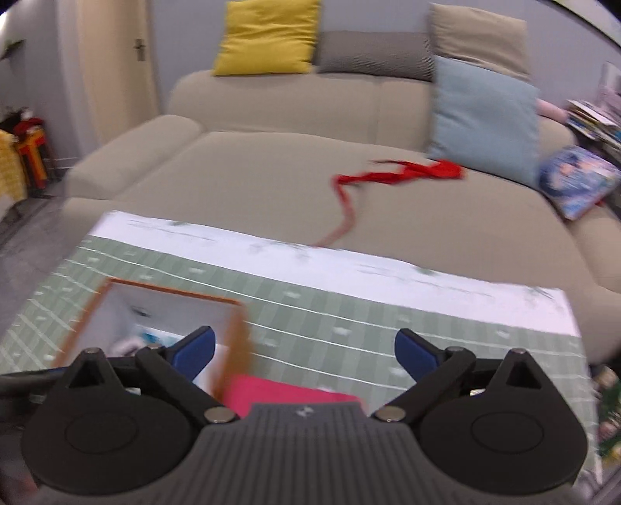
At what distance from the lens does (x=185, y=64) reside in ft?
3.814

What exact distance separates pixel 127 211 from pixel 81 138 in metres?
1.792

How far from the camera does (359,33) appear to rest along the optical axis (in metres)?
0.889

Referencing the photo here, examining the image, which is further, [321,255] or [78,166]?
[78,166]

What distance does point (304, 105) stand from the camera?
39.64 inches

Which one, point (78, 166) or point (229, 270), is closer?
point (229, 270)

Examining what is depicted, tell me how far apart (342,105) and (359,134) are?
13.2 centimetres

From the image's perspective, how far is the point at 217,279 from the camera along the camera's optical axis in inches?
19.49

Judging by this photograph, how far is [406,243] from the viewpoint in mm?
573

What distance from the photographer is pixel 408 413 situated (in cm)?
6.2

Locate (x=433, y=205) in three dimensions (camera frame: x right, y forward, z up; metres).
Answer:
(0.311, 0.653, 0.138)

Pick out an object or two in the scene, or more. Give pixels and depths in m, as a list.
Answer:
- red ribbon-like cloth [403, 175]: 0.707 m
- light blue cushion [483, 116]: 0.751 m
- yellow cushion [268, 37]: 0.923 m
- box [167, 291]: 0.332 m
- grey cushion [374, 54]: 0.875 m
- beige sofa [252, 175]: 0.781 m

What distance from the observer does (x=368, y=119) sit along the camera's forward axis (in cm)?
98.0

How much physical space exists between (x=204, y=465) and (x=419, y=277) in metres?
0.511

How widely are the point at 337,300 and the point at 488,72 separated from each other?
38.85 inches

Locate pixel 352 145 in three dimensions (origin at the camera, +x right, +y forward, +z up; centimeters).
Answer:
(16.1, 93.7, 40.1)

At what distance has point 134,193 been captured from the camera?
0.754 meters
